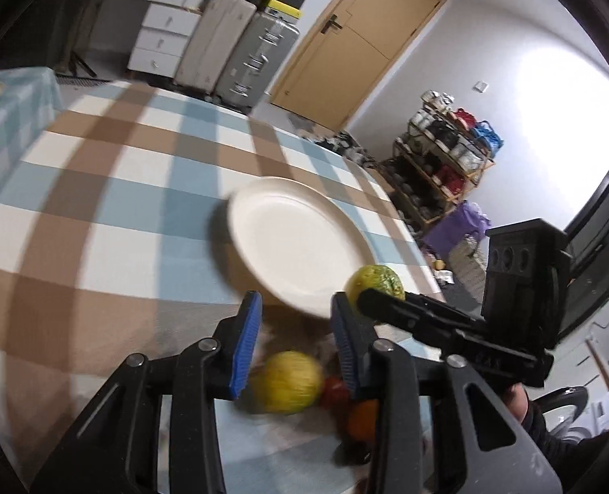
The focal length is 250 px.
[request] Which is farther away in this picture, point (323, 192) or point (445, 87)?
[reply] Point (445, 87).
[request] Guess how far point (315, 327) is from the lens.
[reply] About 23 cm.
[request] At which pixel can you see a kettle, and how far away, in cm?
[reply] I can't spot any kettle.
